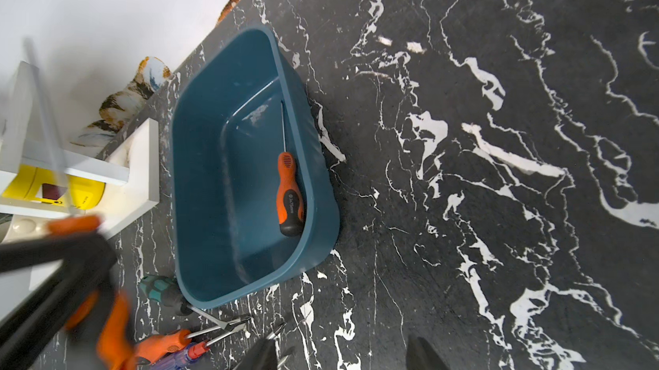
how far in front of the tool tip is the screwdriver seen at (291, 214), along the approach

~158 mm.

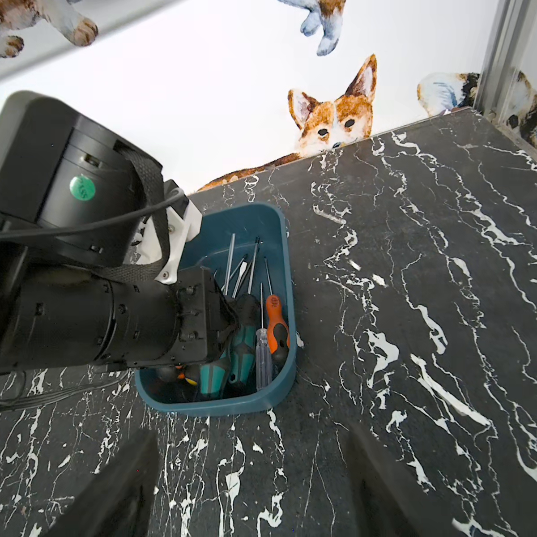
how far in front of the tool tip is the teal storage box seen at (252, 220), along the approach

~344 mm.

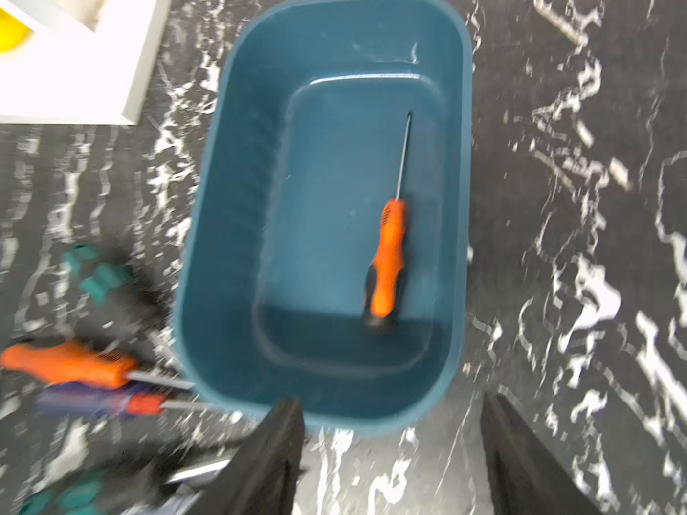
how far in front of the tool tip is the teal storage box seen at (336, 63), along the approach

~247 mm.

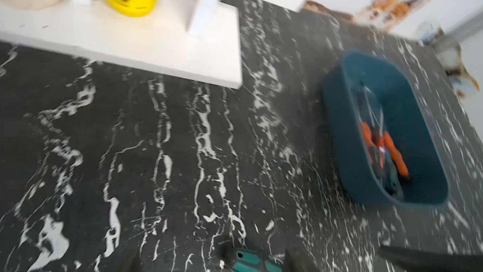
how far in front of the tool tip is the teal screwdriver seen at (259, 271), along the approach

~101 mm.

